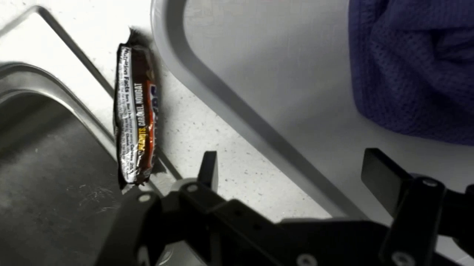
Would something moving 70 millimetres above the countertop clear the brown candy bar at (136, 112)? Yes.
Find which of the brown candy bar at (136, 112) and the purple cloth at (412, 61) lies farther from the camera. The brown candy bar.
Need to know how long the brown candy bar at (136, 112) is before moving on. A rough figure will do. 128 millimetres.
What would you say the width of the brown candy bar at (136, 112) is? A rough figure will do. 33 millimetres.
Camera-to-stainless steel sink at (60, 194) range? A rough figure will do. 452 millimetres.
